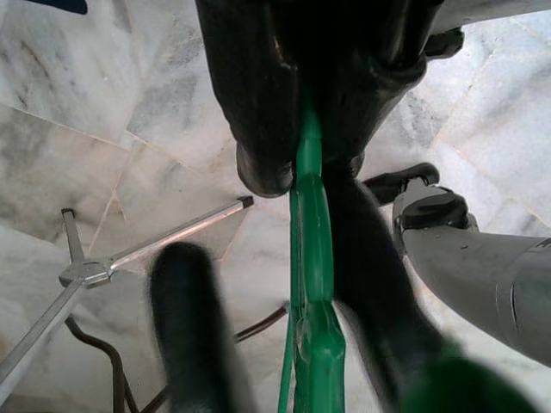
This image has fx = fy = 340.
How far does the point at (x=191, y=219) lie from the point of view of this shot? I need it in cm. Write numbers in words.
eighty-two centimetres
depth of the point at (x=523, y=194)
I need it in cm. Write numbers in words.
seventy-five centimetres
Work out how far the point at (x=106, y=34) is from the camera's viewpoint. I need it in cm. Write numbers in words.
seventy centimetres
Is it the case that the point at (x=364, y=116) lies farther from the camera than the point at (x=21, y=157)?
no
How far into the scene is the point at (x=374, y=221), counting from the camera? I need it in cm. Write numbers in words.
eight centimetres
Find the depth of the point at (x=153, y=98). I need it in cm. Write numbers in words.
seventy-three centimetres
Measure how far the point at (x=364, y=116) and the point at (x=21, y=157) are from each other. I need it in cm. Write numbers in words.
ninety-six centimetres
